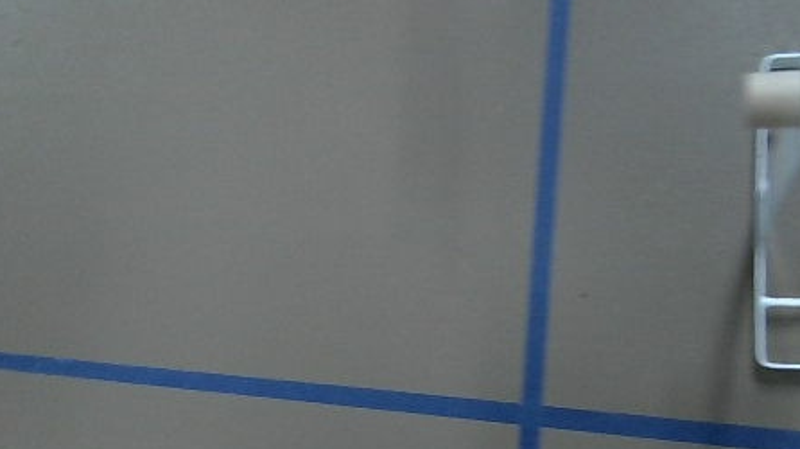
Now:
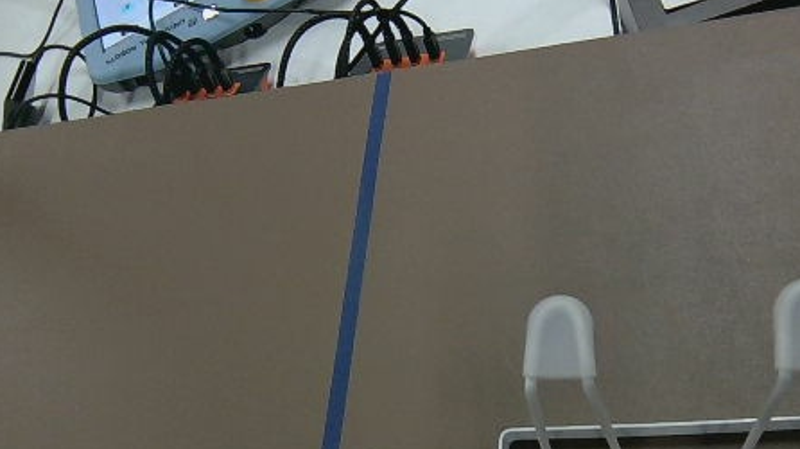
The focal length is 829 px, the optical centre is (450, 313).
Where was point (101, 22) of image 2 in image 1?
out of view
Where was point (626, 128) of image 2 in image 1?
out of view
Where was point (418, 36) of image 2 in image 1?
out of view
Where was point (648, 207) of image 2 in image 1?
out of view
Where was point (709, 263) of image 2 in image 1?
out of view
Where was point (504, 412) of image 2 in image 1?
[759, 35]
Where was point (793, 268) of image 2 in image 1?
out of view
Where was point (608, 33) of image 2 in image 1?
out of view
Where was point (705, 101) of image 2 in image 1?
out of view
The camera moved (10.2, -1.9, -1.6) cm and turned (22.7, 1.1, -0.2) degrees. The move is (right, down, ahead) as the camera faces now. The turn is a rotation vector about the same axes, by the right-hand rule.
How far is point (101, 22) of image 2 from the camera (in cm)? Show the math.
Same point in image 1: out of view, so can't triangulate
Depth by eye ≈ 75.0 cm
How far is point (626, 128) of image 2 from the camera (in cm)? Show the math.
Same point in image 1: out of view, so can't triangulate
Depth by eye ≈ 44.9 cm
